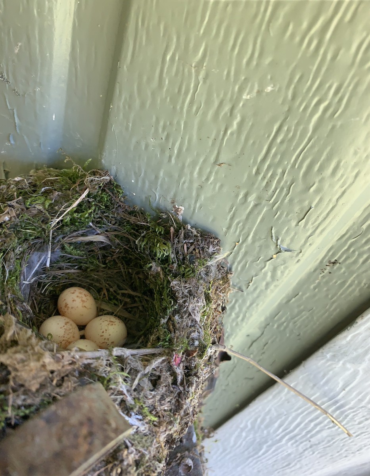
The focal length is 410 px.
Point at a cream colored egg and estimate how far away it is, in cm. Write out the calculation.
Location: (106, 331)
Endpoints: (85, 329), (126, 334)
Size in pixels = sqrt((126 - 85)^2 + (334 - 329)^2) = 41 px
Actual size ≈ 1.8 cm
Distance = focal length * actual size / size in pixels = 410 * 1.8 / 41 = 18.0 cm
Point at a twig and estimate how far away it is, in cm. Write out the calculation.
Location: (282, 383)
Endpoints: (217, 344), (352, 434)
Size in pixels = sqrt((352 - 217)^2 + (434 - 344)^2) = 162 px
Actual size ≈ 6.8 cm
Distance = focal length * actual size / size in pixels = 410 * 6.8 / 162 = 17.2 cm
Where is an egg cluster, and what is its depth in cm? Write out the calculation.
Location: (83, 316)
Endpoints: (52, 316), (125, 338)
Size in pixels = sqrt((125 - 52)^2 + (338 - 316)^2) = 76 px
Actual size ≈ 3.3 cm
Distance = focal length * actual size / size in pixels = 410 * 3.3 / 76 = 17.8 cm
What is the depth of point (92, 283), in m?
0.191
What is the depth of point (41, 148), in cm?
16.6
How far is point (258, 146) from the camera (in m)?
0.139
